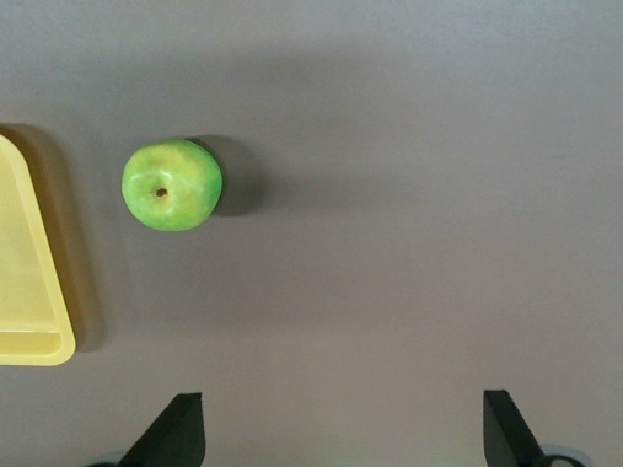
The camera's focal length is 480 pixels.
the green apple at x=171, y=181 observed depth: 39.5 cm.
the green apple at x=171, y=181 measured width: 8.0 cm.
